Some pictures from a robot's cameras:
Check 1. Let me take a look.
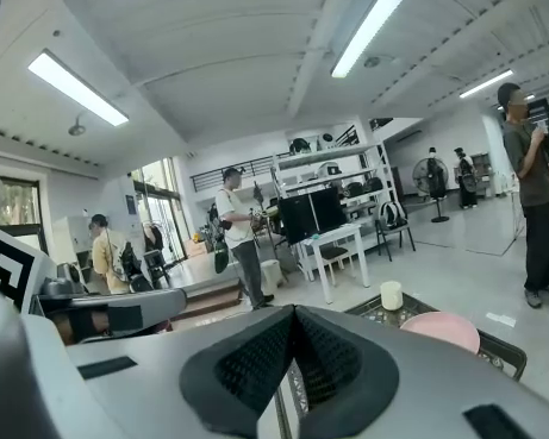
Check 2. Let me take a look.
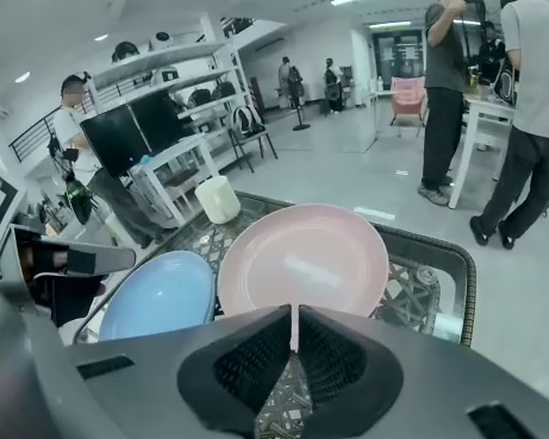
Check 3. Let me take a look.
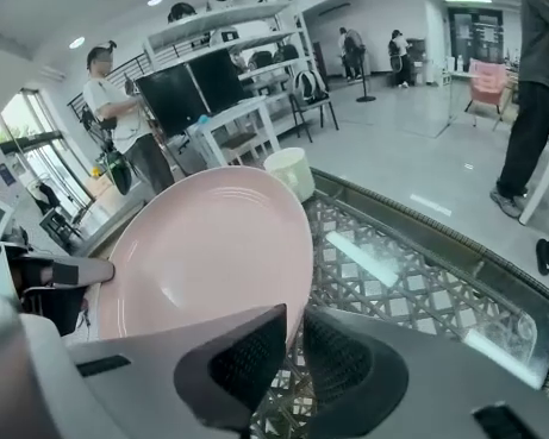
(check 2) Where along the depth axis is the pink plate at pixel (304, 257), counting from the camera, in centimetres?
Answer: 28 centimetres
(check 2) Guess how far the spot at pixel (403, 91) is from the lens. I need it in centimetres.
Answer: 221 centimetres
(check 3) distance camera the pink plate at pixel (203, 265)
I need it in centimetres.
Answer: 17 centimetres
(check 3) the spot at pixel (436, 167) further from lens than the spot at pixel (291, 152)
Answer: yes
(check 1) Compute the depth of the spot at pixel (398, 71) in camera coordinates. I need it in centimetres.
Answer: 197 centimetres
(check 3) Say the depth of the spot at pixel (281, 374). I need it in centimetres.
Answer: 18 centimetres
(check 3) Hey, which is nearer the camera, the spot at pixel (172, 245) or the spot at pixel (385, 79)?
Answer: the spot at pixel (172, 245)
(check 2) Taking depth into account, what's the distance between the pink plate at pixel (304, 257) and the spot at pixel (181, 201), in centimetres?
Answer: 236 centimetres
